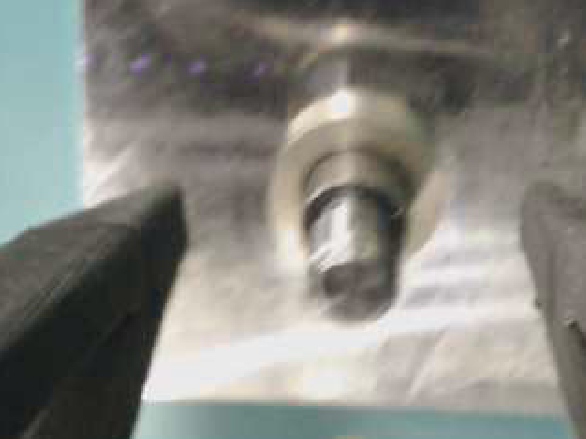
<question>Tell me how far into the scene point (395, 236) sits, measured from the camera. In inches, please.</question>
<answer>6.0 inches</answer>
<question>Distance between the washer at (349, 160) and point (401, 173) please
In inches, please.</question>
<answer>0.3 inches</answer>
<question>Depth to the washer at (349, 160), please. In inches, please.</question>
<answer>6.4 inches</answer>
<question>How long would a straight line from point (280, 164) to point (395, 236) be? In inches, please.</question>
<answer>1.3 inches</answer>
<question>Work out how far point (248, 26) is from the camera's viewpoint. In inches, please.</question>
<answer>7.2 inches</answer>
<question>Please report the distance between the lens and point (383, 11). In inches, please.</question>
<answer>7.1 inches</answer>
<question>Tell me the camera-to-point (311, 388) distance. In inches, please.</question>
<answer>8.2 inches</answer>
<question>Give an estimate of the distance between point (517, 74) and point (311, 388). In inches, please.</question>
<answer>2.6 inches</answer>
